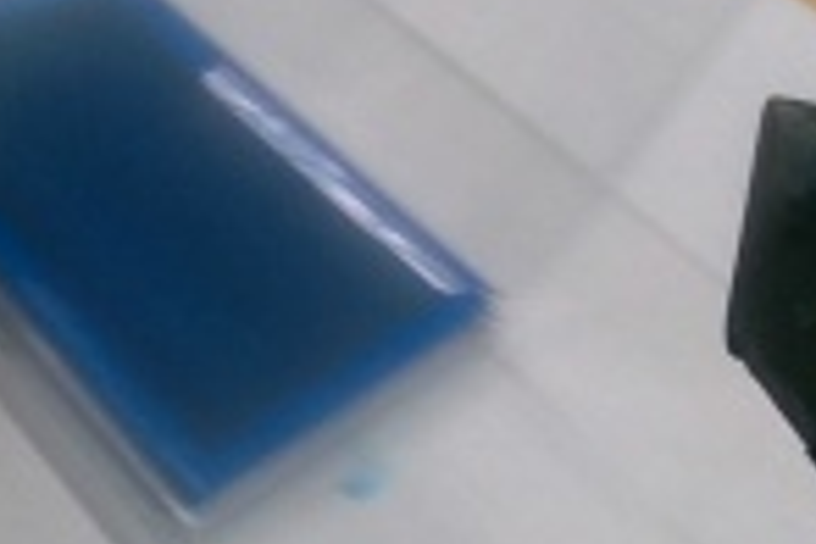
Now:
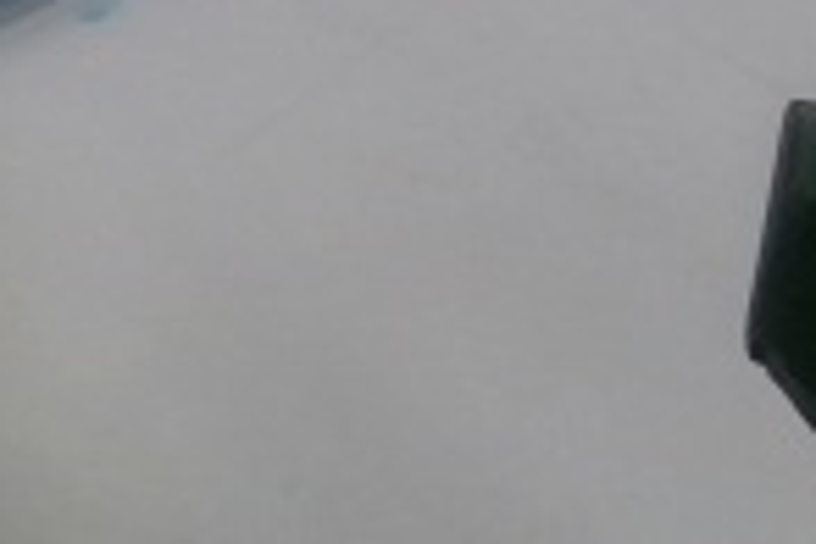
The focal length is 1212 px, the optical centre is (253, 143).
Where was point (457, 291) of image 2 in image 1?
out of view
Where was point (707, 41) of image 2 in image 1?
out of view
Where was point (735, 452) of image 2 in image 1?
out of view
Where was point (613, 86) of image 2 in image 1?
out of view
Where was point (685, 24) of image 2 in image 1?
out of view
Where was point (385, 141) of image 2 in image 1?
out of view
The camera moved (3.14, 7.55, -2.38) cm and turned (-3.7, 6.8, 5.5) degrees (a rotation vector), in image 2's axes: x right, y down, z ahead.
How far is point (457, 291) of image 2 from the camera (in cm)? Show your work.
Match in image 1: out of view, so can't triangulate
Estimated depth ≈ 22.2 cm
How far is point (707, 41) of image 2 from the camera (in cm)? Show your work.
Match in image 1: out of view, so can't triangulate
Estimated depth ≈ 30.5 cm
